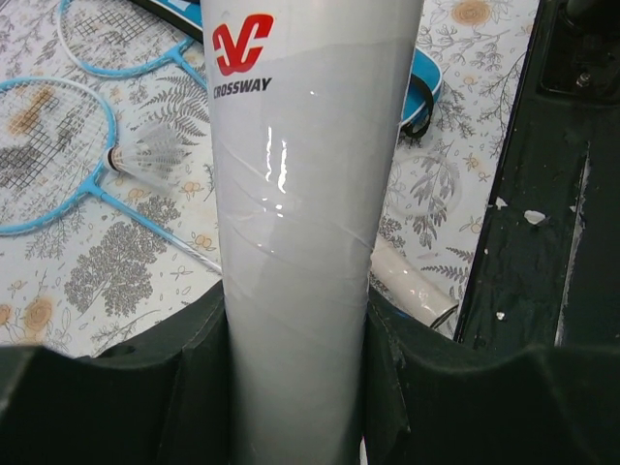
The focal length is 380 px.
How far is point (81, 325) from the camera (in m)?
0.336
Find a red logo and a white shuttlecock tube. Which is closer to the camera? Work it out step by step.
Red logo: at (235, 63), depth ≈ 8.9 cm
White shuttlecock tube: at (422, 300), depth ≈ 27.1 cm
Comparison: 8.9 < 27.1
Closer to the camera: red logo
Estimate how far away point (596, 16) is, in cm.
35.4
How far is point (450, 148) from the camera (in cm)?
34.8
